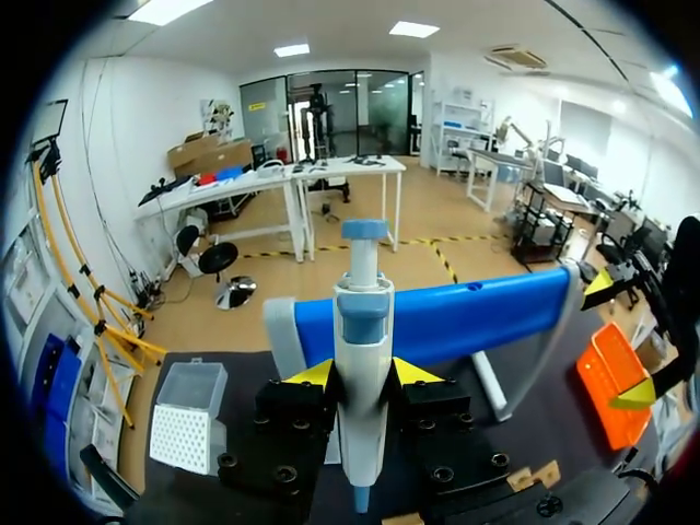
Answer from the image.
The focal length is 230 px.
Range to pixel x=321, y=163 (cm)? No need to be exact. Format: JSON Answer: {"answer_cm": 166}
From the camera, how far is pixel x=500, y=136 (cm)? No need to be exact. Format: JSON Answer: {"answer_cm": 200}
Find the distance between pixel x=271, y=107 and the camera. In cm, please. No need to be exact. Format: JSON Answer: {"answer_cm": 406}
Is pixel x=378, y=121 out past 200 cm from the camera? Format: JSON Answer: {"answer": true}
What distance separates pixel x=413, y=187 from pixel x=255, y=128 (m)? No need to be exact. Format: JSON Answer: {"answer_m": 4.05}
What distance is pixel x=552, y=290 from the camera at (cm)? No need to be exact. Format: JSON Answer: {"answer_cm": 17}
